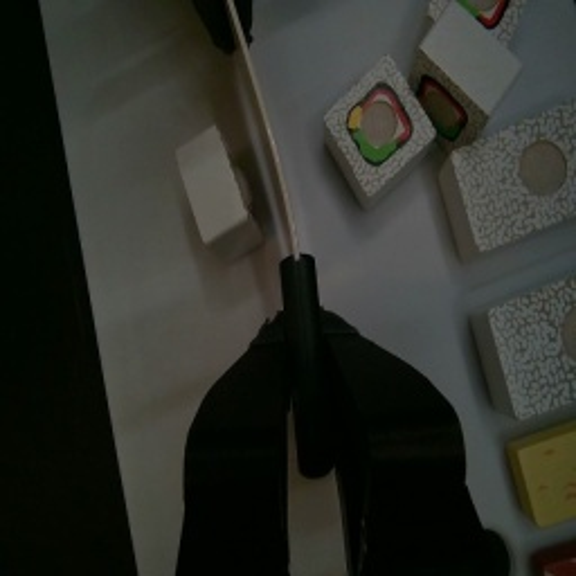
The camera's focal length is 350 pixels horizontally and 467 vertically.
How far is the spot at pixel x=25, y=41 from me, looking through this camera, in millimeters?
Somewhere near 204 mm.
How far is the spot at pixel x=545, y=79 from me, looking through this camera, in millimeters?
Somewhere near 172 mm.
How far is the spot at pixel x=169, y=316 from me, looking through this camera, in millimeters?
Somewhere near 179 mm.
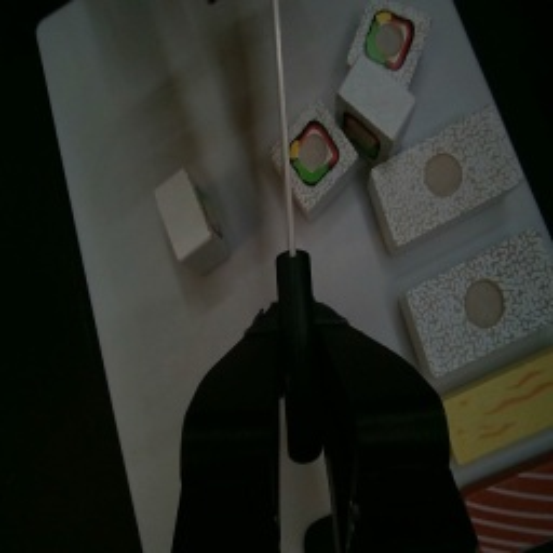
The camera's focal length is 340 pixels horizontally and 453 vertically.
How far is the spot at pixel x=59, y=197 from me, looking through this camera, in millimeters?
Somewhere near 234 mm.
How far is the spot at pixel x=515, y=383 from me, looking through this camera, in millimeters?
Somewhere near 171 mm.
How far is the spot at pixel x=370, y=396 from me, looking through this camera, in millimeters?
Somewhere near 76 mm.
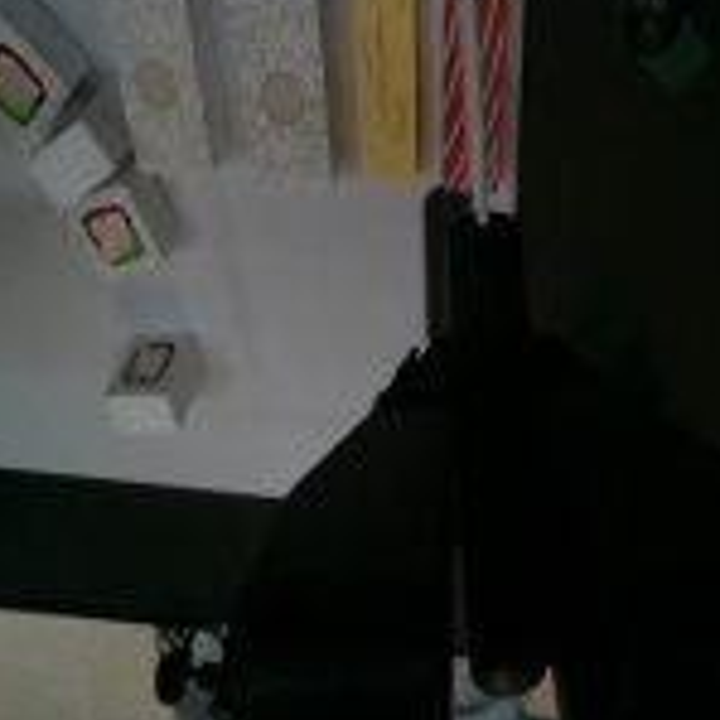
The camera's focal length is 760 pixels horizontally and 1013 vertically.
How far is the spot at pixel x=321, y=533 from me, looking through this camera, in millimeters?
Somewhere near 83 mm.
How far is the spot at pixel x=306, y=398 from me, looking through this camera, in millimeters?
Somewhere near 428 mm.
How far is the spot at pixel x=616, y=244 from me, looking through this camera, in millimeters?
Somewhere near 342 mm.
